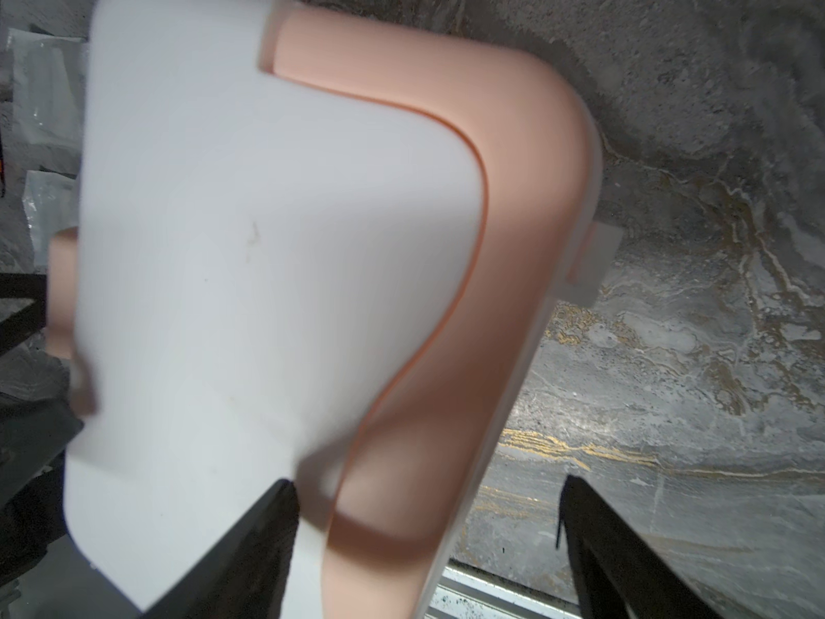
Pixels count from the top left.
Does the end effector need a leftward or rightward shift to align with the peach handle located at [522, 215]? right
What's the approach-axis offset to the peach handle located at [522, 215] from the fingertips in cm? 0.5 centimeters
